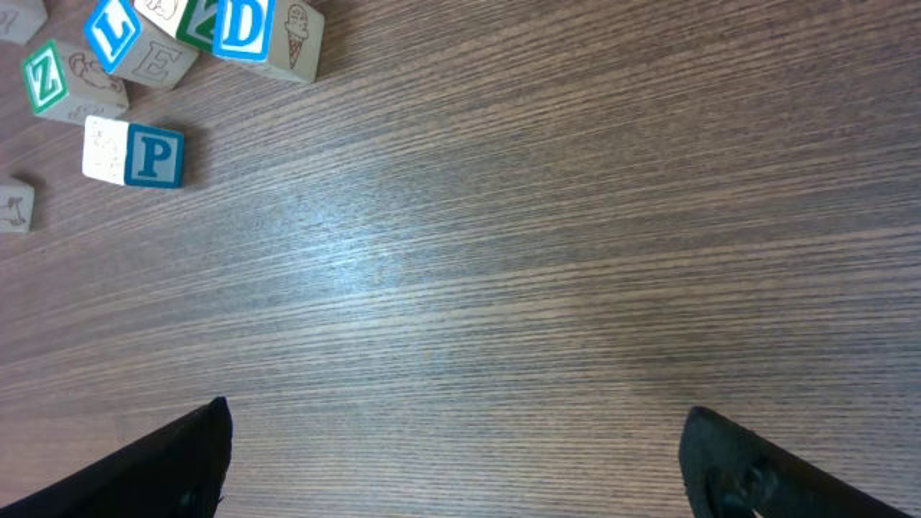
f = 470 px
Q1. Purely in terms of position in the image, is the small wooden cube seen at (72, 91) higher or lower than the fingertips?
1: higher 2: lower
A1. 1

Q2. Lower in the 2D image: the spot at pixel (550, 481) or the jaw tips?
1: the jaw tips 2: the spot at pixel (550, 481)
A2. 2

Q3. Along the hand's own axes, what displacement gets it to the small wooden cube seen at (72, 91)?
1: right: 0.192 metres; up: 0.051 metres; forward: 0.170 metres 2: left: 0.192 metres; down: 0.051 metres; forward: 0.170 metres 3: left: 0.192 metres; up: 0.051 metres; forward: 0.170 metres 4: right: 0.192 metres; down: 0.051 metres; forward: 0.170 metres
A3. 3

